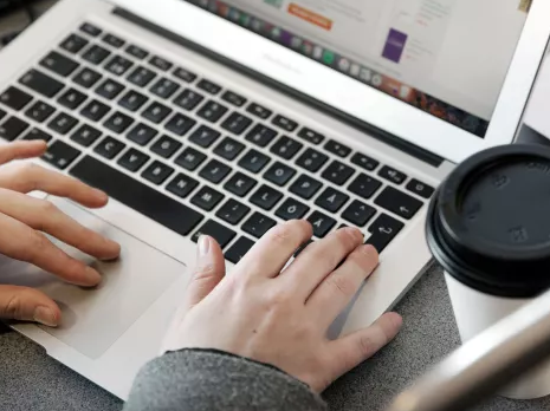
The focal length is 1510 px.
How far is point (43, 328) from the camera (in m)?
0.843
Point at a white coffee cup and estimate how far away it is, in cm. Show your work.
Location: (517, 242)
Endpoints: (512, 398), (519, 145)
Apparent size = √((519 − 512)² + (398 − 145)²) = 253 px
Actual size ≈ 12.4 cm
Distance = focal length × actual size ÷ apparent size = 1510 × 12.4 ÷ 253 = 74.0 cm
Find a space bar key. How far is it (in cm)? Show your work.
Location: (137, 195)
Endpoints: (76, 164), (195, 226)
Apparent size = √((195 − 76)² + (226 − 164)²) = 134 px
Actual size ≈ 8.0 cm
Distance = focal length × actual size ÷ apparent size = 1510 × 8.0 ÷ 134 = 90.1 cm
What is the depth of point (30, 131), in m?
0.952
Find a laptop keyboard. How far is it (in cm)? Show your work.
Location: (193, 148)
Endpoints: (8, 87), (409, 219)
Apparent size = √((409 − 8)² + (219 − 87)²) = 422 px
Actual size ≈ 25.9 cm
Distance = focal length × actual size ÷ apparent size = 1510 × 25.9 ÷ 422 = 92.7 cm
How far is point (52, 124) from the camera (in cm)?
95.5
